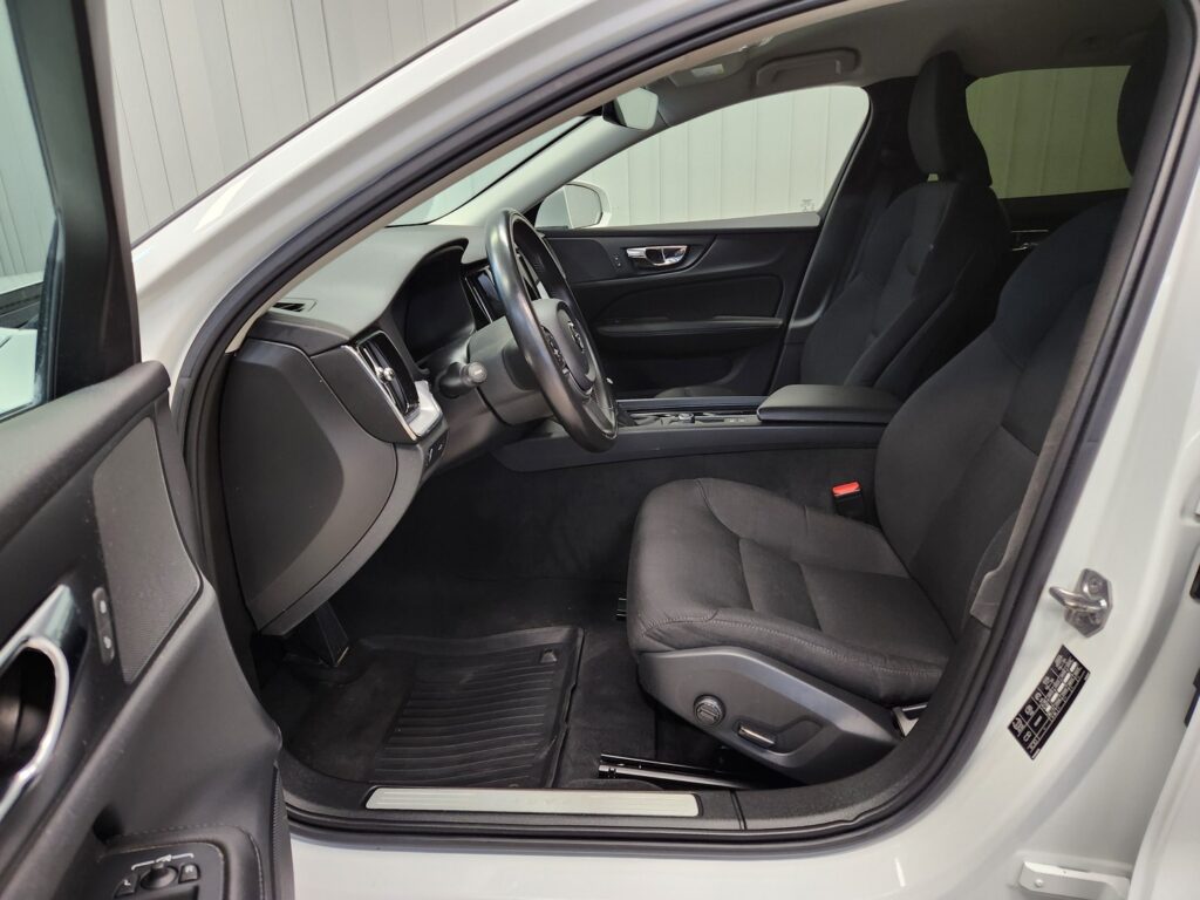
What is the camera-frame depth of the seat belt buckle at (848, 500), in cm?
147.1
